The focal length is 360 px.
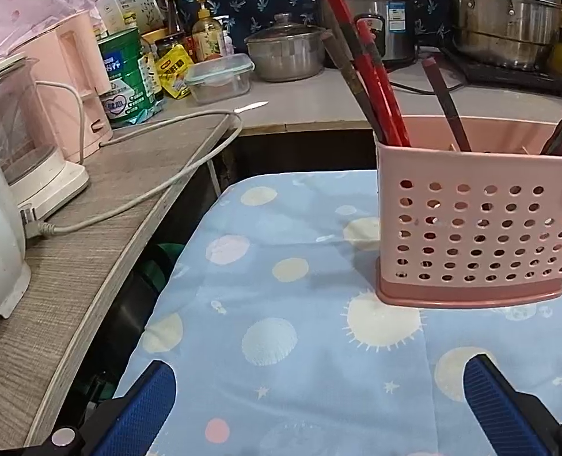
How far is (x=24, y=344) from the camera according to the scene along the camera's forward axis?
233mm

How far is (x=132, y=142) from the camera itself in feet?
1.760

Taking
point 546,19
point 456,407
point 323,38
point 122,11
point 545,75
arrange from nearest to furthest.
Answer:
1. point 323,38
2. point 456,407
3. point 546,19
4. point 545,75
5. point 122,11

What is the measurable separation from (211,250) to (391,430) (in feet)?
0.854

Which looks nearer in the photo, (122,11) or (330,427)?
(330,427)

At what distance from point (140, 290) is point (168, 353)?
0.252 metres

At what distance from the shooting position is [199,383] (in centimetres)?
25.7

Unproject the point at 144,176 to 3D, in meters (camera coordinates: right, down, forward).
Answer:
(-0.173, -0.066, 0.421)

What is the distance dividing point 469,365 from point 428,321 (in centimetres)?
18.0

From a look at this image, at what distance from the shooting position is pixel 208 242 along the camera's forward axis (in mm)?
397

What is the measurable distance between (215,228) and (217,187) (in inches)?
9.41

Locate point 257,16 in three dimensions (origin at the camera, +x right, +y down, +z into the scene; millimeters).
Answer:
(-92, -680, 993)

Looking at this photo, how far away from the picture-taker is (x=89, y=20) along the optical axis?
423 mm

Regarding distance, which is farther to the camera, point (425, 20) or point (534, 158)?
point (425, 20)

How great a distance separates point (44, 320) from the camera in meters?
0.253

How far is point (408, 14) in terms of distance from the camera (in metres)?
0.677

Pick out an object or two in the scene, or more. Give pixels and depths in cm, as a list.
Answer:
- pink perforated utensil holder [480, 228]: 22.0 cm
- blue patterned tablecloth [316, 343]: 26.9 cm
- blender [28, 136]: 48.3 cm
- wooden counter [86, 251]: 32.0 cm

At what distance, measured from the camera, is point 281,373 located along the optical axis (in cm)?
25.4
